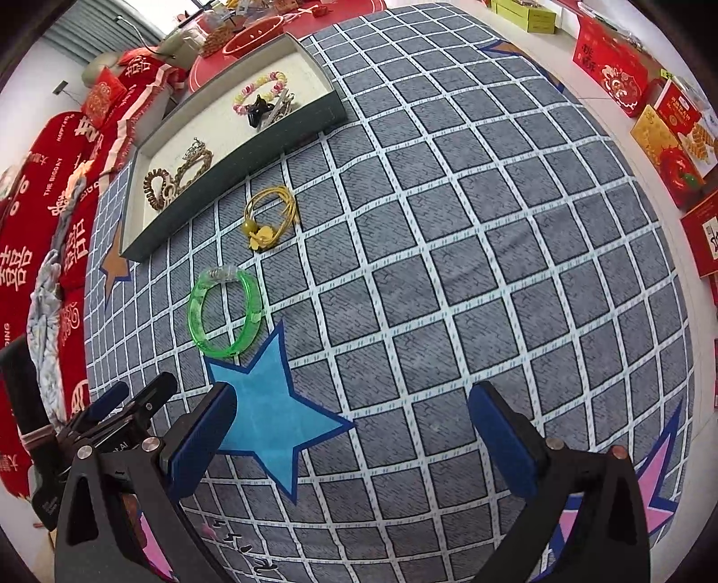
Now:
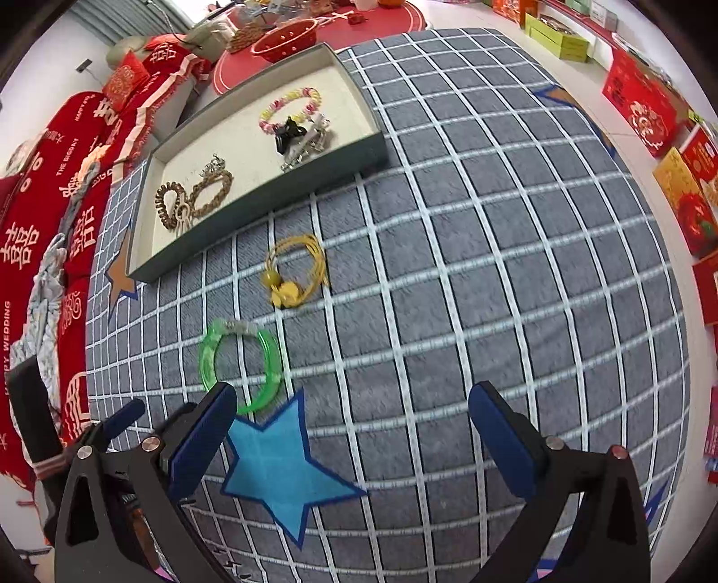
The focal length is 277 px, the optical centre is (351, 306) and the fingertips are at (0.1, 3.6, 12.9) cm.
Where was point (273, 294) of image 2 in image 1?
[251, 240]
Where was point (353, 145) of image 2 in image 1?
[312, 104]
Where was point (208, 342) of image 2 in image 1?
[195, 296]
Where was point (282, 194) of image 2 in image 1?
[255, 157]
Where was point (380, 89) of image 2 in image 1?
[339, 64]
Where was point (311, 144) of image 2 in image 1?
[279, 115]
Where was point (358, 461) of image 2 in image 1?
[341, 388]
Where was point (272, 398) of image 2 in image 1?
[254, 337]
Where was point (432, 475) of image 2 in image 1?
[418, 394]
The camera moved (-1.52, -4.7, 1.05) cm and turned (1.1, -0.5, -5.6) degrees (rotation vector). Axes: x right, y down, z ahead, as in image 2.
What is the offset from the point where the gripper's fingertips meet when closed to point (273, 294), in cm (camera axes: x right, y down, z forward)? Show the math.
Same point in image 1: (251, 240)
Lens distortion: too large to triangulate
Depth ≈ 19.5 cm
Right of the camera ≈ -5.7 cm
Down from the camera ≈ -0.9 cm
Offset = (right, down, depth) − fingertips = (-5.7, -0.9, 19.5) − (0.1, 3.6, 12.9) = (-5.8, -4.5, 6.6) cm
Between the fingers? no
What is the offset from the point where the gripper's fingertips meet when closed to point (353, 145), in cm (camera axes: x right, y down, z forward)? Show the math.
Same point in image 1: (312, 104)
Lens distortion: too large to triangulate
Depth ≈ 16.8 cm
Right of the camera ≈ 0.2 cm
Down from the camera ≈ -11.2 cm
Offset = (right, down, depth) − fingertips = (0.2, -11.2, 16.8) − (0.1, 3.6, 12.9) = (0.1, -14.8, 3.9) cm
Between the fingers? no
